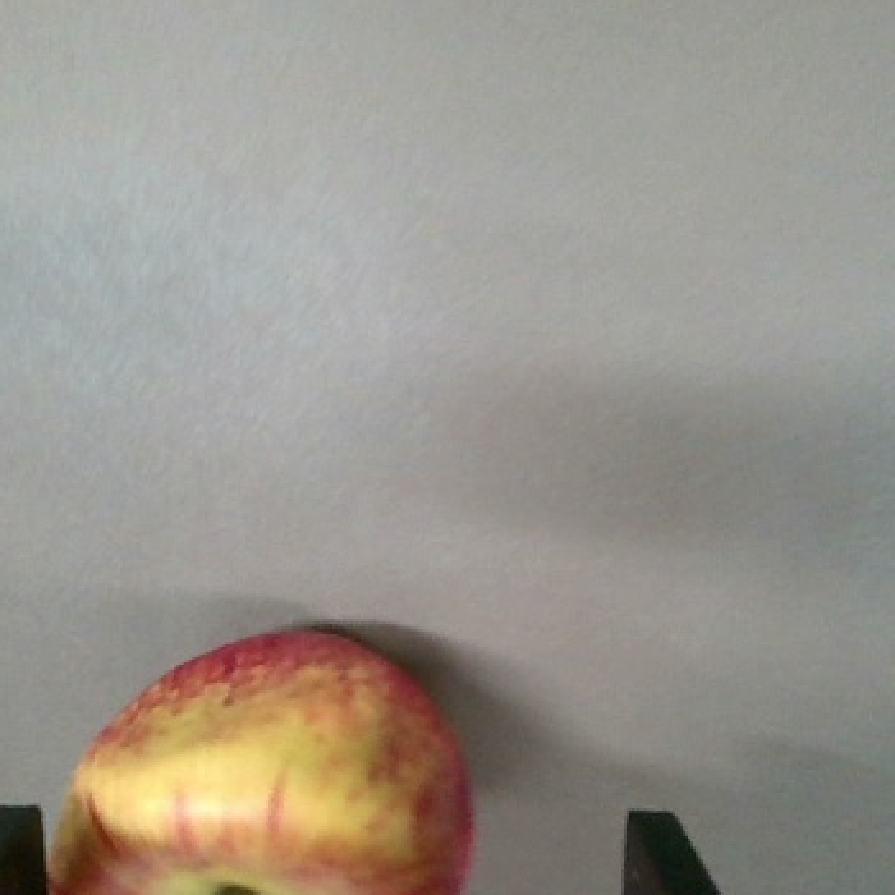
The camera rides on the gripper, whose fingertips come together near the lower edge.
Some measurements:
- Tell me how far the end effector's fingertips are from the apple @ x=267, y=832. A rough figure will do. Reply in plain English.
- roughly 1 inch
